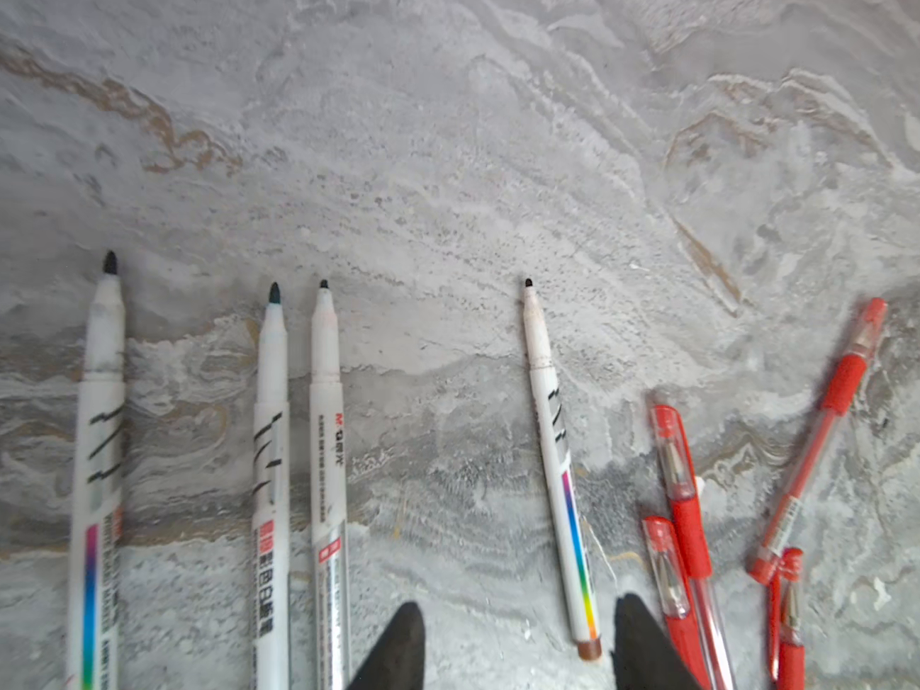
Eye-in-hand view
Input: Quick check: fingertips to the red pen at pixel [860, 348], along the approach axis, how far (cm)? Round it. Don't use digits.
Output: fourteen centimetres
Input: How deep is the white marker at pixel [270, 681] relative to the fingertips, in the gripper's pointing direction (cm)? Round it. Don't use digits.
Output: two centimetres
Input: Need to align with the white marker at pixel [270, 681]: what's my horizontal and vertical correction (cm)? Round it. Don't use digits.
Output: left by seven centimetres, then down by five centimetres
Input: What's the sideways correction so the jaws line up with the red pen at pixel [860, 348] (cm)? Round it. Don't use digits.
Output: right by seventeen centimetres
